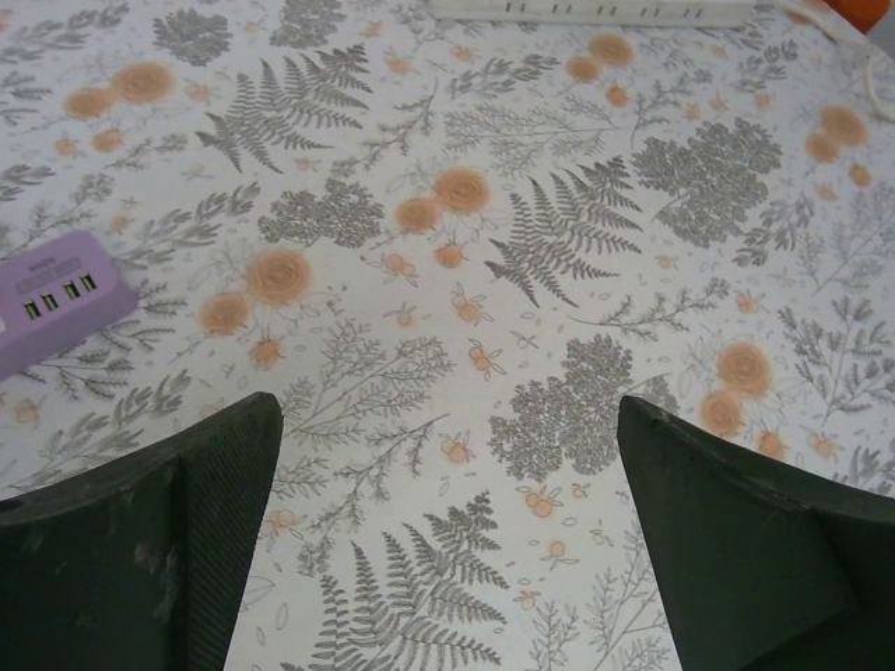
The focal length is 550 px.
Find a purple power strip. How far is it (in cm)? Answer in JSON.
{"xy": [56, 297], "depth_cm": 30.6}
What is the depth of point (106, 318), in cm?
32.8
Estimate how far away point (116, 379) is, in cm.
32.3
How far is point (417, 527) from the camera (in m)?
0.314
